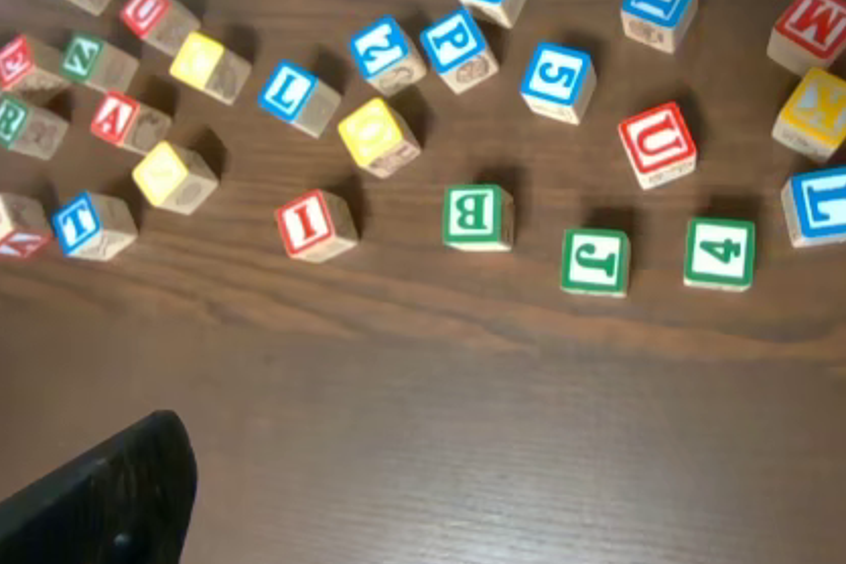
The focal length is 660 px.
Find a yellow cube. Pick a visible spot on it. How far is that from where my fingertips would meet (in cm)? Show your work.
Where the fingertips would meet: at (505, 451), depth: about 9.5 cm
Yellow cube: at (826, 104), depth: about 30.4 cm
Forward = object depth - fingertip depth = 30.4 - 9.5 = 20.9 cm
Right of the fingertips: about 14.9 cm
Down from the fingertips: about -8.4 cm
Total distance = sqrt(forward^2 + right^2 + down^2) = sqrt(20.9^2 + 14.9^2 + (-8.4)^2) = 27.0 cm
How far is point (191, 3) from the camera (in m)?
0.453
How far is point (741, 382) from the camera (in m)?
0.319
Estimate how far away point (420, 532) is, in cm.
34.5
